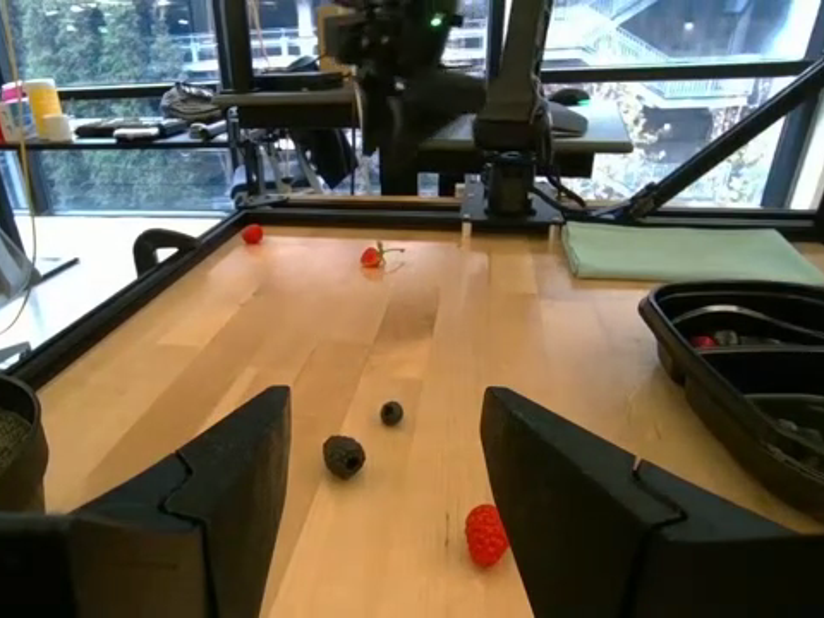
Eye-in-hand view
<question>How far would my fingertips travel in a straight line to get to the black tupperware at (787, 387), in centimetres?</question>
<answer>39 cm</answer>
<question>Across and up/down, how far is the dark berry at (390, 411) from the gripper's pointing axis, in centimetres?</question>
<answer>right by 2 cm, down by 14 cm</answer>
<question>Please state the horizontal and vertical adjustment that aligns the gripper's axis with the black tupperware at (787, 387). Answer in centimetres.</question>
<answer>right by 29 cm, down by 12 cm</answer>
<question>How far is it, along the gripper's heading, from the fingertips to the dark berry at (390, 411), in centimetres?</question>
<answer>25 cm</answer>
